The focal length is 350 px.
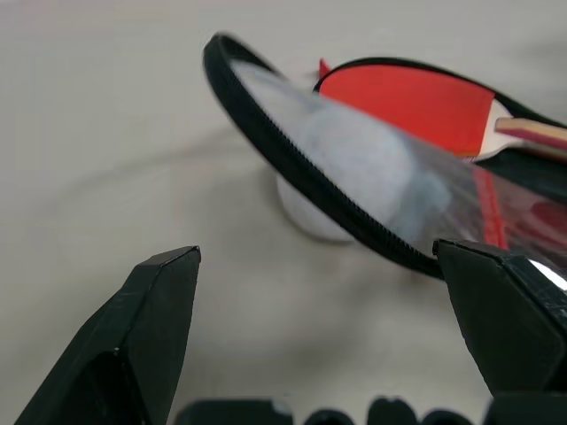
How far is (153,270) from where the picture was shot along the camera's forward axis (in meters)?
0.076

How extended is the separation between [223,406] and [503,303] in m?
0.059

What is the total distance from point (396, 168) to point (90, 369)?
0.447ft

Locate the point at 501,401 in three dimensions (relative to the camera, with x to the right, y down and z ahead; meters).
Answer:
(0.030, 0.026, 0.048)

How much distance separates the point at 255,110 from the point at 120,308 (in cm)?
5.6

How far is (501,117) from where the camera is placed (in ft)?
0.920

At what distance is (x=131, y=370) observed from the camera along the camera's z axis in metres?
0.061

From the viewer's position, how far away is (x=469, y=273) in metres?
0.087

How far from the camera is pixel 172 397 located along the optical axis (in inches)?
3.03

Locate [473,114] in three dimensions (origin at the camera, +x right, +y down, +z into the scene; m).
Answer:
(0.150, -0.080, 0.277)

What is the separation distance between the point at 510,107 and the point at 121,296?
1.110 ft

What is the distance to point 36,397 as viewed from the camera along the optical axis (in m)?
0.053

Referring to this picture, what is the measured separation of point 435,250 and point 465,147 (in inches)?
6.62

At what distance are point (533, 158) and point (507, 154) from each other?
0.020m

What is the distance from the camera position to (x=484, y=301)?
7.9 cm

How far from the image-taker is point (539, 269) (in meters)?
0.072

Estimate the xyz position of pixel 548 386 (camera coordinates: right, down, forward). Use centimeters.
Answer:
(4.6, 3.0, 6.1)

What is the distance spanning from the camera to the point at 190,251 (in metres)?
0.101
